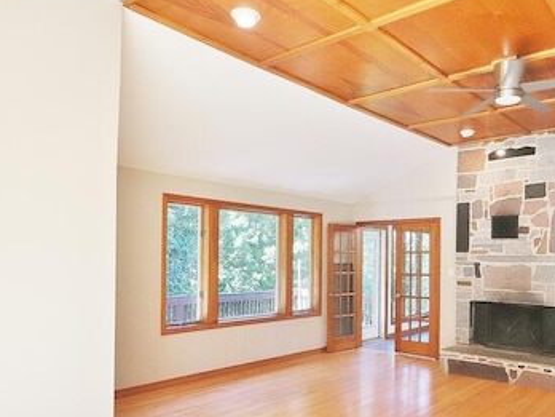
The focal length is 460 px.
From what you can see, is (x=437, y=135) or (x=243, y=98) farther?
(x=437, y=135)

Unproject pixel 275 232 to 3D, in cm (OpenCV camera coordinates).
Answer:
(0, 35, 657)

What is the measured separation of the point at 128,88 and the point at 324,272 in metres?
4.03

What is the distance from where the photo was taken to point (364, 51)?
3442 mm

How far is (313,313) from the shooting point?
6.75 m

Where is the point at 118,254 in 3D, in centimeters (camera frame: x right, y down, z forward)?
(-155, 48, 492)

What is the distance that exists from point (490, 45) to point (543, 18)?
0.42m

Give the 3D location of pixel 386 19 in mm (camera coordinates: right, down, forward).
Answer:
(708, -1186, 2955)

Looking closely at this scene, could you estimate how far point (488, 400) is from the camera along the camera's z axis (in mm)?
4151

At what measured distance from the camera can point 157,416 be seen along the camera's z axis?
4123 millimetres

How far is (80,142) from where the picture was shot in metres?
2.91

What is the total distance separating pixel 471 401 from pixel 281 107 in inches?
133

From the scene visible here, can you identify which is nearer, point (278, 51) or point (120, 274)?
point (278, 51)

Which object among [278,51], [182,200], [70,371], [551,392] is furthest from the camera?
[182,200]

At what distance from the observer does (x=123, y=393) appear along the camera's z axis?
4.77 m

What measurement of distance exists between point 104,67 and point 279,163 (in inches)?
108

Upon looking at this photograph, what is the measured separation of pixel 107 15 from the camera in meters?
3.05

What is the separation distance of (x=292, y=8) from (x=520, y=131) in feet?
11.9

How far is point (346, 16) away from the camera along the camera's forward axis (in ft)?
9.74

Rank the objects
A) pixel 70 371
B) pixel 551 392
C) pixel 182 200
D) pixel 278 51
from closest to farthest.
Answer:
pixel 70 371 < pixel 278 51 < pixel 551 392 < pixel 182 200

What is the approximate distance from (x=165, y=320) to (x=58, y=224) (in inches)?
104

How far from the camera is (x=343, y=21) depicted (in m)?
3.05

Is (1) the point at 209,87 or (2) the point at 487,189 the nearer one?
(1) the point at 209,87
